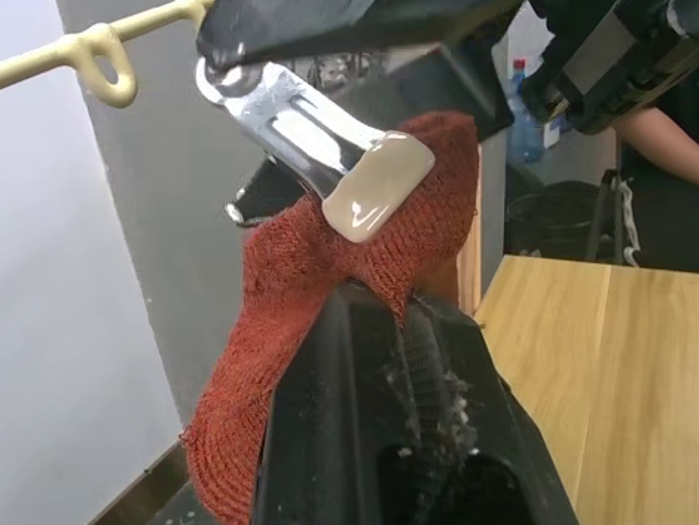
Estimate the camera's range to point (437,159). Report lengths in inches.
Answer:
The camera is 3.7 in from point (437,159).
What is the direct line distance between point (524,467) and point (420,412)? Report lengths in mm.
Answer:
12 mm
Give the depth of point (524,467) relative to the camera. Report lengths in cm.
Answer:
I'd estimate 6.3 cm.
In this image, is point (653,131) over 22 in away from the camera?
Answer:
Yes.
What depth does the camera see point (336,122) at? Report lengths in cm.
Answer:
Roughly 10.1 cm.
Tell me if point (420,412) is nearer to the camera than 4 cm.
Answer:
No.
